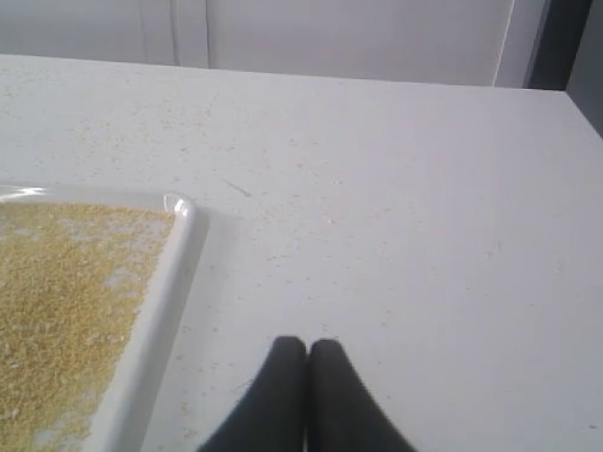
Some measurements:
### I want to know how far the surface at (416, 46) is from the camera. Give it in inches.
Depth: 30.7 in.

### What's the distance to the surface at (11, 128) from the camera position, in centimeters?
Approximately 58.6 cm.

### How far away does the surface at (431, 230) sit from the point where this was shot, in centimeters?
46.8 cm from the camera.

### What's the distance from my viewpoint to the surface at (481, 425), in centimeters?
That's 32.4 cm.

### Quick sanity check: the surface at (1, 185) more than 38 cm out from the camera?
yep

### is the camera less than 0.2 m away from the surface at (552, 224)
nope

